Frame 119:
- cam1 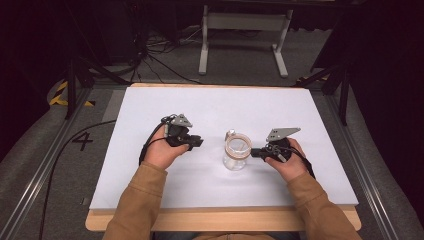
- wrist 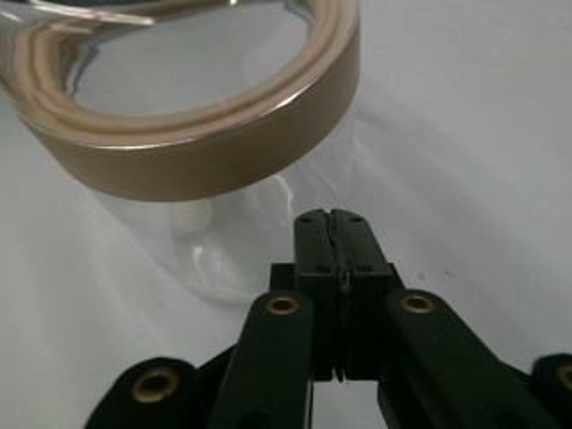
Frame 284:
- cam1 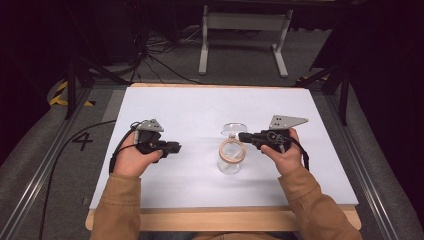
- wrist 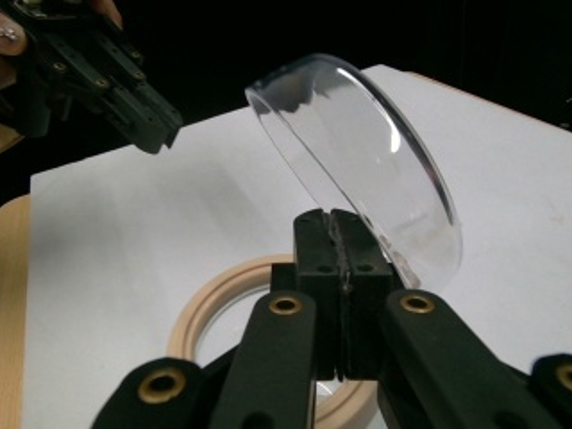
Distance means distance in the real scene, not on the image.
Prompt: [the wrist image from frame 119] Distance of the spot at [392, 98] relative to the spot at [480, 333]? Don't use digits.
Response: Twelve centimetres.

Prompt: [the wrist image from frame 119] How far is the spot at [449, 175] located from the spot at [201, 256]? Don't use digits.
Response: Eleven centimetres.

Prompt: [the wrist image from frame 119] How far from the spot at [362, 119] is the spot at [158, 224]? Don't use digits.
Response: Eleven centimetres.

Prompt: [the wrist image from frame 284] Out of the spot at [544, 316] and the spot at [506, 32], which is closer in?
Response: The spot at [544, 316].

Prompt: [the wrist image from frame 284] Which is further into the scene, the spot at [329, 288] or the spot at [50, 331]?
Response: The spot at [50, 331].

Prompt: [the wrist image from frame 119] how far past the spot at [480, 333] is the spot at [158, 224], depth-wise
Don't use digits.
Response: Three centimetres.

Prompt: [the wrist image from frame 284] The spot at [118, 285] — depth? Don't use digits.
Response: Thirty centimetres.

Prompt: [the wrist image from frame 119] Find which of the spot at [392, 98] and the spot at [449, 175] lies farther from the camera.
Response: The spot at [392, 98].

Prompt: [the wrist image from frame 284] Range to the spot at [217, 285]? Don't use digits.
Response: Sixteen centimetres.

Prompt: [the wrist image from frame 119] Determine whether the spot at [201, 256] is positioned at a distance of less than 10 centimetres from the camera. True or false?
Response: False.

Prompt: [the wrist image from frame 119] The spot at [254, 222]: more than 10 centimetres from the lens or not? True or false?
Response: True.

